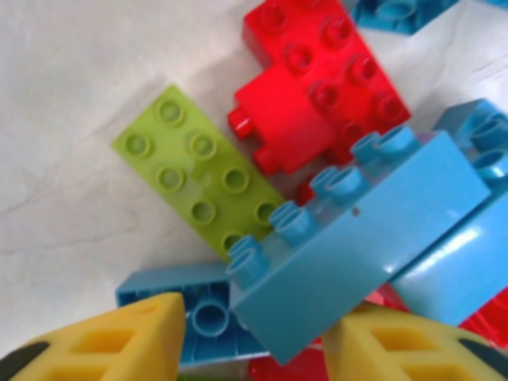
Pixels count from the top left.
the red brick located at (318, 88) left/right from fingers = Right by 0.9 in
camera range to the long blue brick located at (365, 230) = 2.7 in
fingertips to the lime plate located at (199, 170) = 2.0 in
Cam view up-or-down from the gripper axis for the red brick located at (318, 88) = Up
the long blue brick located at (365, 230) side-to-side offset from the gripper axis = Right by 1.0 in
